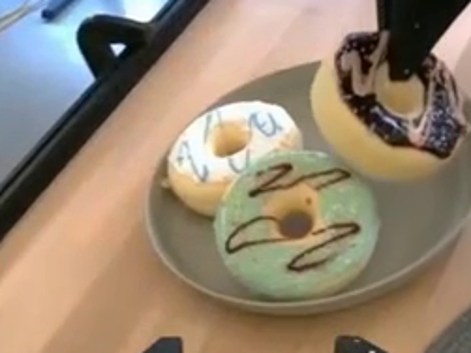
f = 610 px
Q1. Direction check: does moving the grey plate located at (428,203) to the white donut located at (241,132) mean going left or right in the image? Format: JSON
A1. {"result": "left"}

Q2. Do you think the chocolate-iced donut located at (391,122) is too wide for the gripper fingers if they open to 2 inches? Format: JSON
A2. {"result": true}

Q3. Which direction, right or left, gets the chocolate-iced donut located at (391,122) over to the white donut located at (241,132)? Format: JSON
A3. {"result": "left"}

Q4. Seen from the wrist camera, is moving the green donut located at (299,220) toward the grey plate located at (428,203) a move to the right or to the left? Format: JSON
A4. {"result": "right"}

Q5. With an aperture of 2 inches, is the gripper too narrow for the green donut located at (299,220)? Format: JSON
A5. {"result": true}

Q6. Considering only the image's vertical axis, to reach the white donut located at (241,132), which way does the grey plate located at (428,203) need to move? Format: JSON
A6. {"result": "up"}

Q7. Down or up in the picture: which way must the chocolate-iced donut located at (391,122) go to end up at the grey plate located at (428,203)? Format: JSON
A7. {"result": "down"}

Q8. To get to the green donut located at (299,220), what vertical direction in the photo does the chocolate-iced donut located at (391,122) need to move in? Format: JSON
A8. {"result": "down"}

